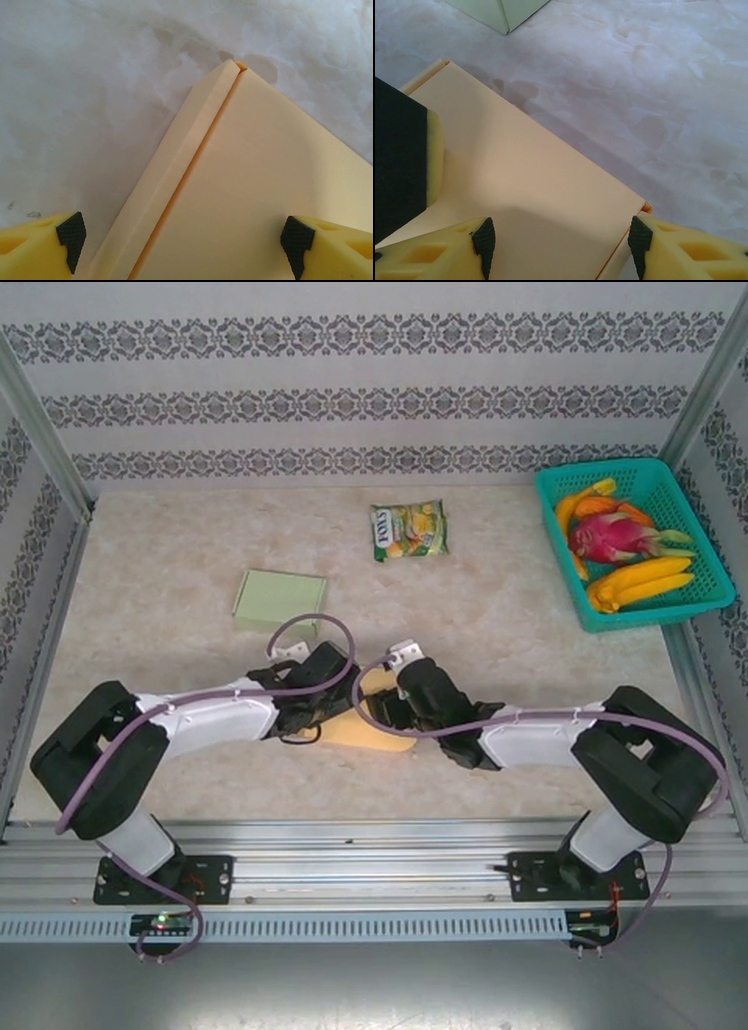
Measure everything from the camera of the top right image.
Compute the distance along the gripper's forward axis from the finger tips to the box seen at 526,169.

about 0.021 metres

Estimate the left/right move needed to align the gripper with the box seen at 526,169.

left 0.017 metres

